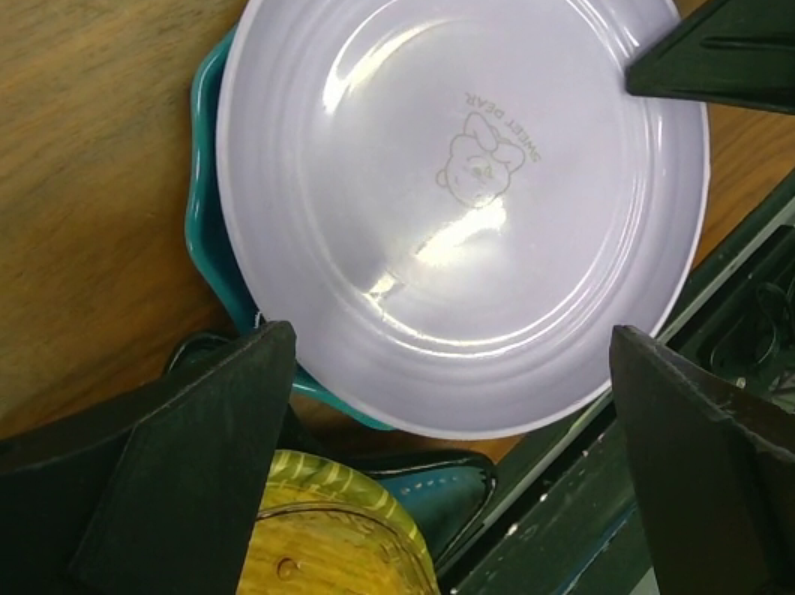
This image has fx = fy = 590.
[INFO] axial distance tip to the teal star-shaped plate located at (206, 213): 45 mm
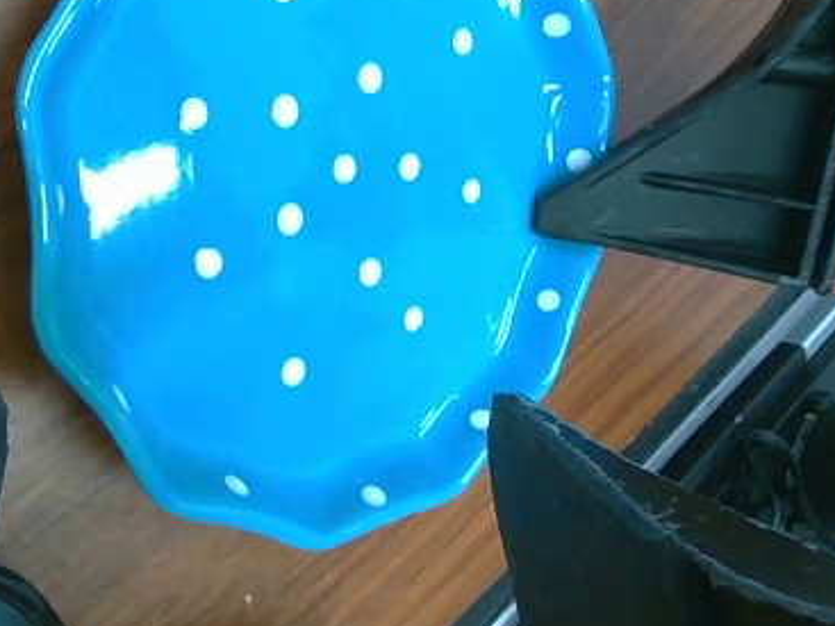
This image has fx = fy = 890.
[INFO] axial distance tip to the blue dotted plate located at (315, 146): 100 mm
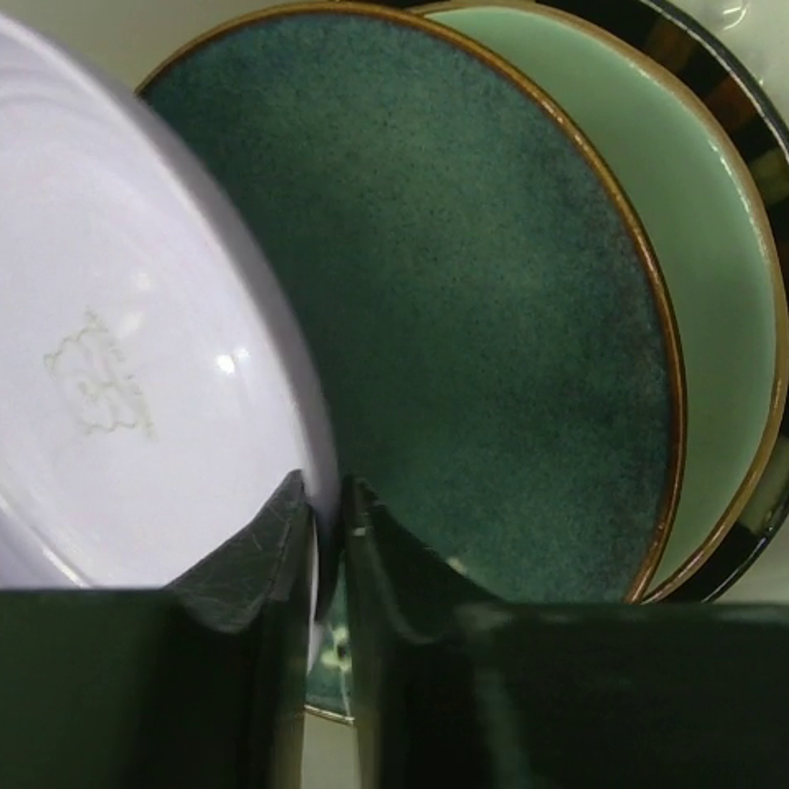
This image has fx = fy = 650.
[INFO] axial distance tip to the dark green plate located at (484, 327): 41 mm
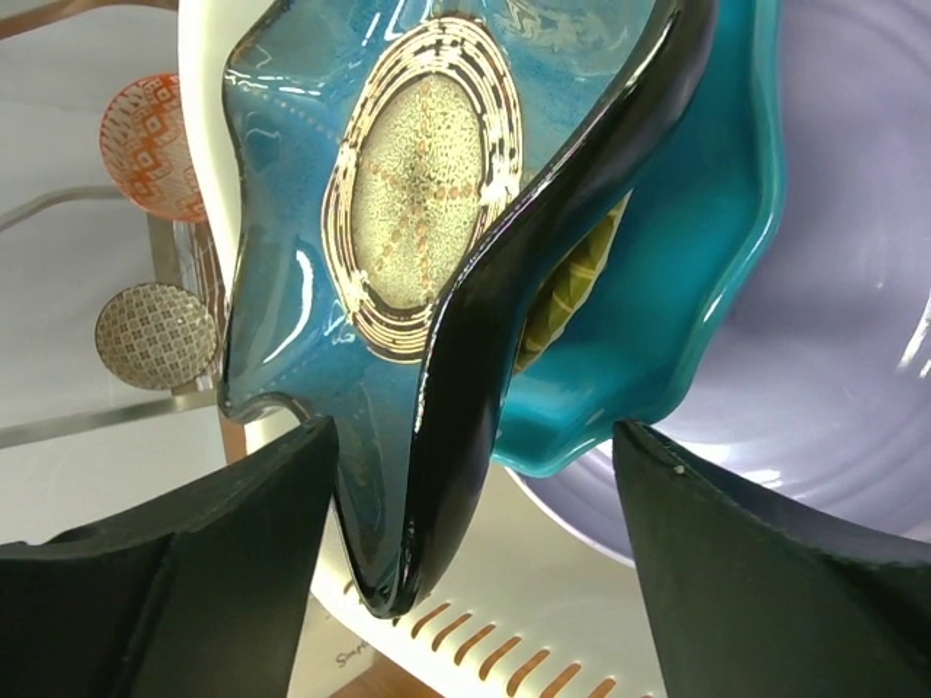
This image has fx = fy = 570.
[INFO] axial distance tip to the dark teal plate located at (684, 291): 25 mm
